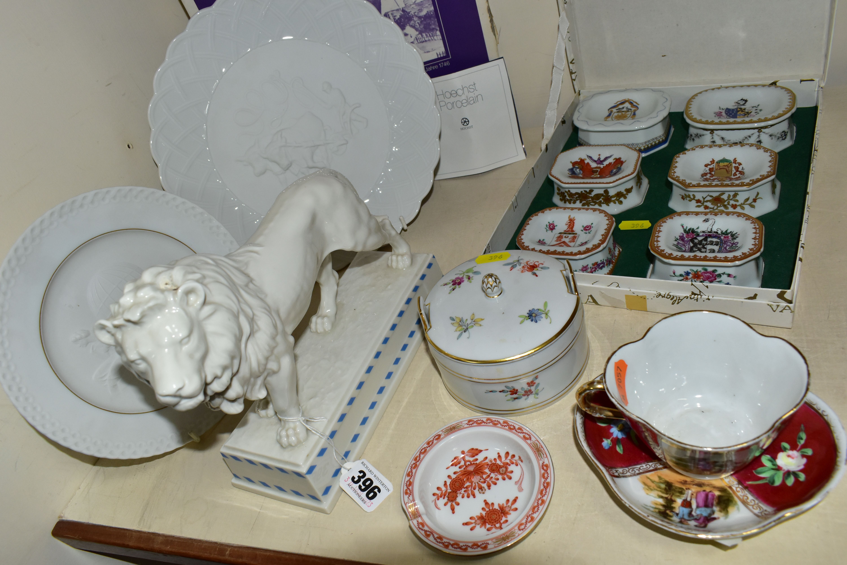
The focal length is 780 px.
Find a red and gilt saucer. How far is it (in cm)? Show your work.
Location: (478, 485)
Edge pixels: (408, 518), (549, 453)
Span in the image = √((549 - 408)² + (518 - 453)²) = 155 px
True span ≈ 8.8 cm
Depth = focal length · true span / span in the image = 780 · 8.8 / 155 = 44.3 cm
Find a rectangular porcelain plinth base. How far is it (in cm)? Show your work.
Location: (338, 384)
Edge pixels: (267, 495), (419, 254)
Span in the image = √((419 - 267)² + (495 - 254)²) = 285 px
True span ≈ 18.1 cm
Depth = focal length · true span / span in the image = 780 · 18.1 / 285 = 49.5 cm
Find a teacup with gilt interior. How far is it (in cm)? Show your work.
Location: (702, 390)
Edge pixels: (577, 392), (807, 390)
Span in the image = √((807 - 577)² + (392 - 390)²) = 230 px
True span ≈ 12.2 cm
Depth = focal length · true span / span in the image = 780 · 12.2 / 230 = 41.4 cm
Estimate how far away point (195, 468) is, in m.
0.513
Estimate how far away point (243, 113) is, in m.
0.583
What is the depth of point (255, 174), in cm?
59.1
